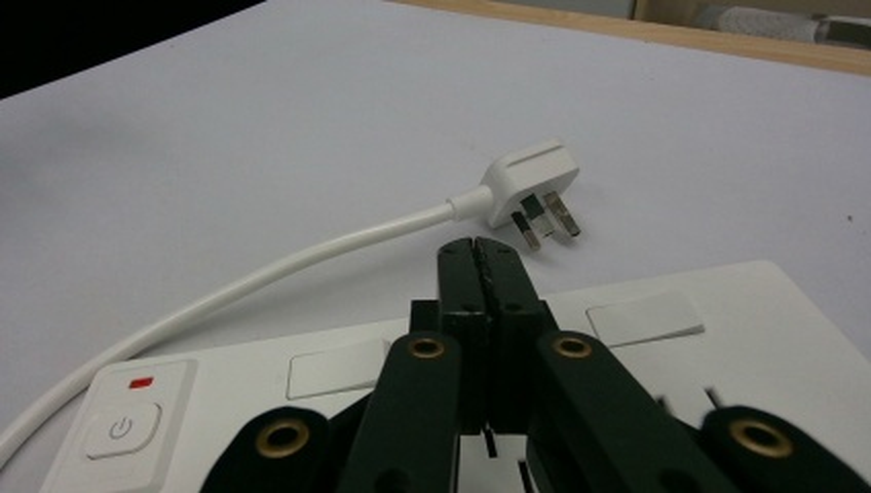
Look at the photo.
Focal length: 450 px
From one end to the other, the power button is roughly 2 cm.
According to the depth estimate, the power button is 12 cm from the camera.
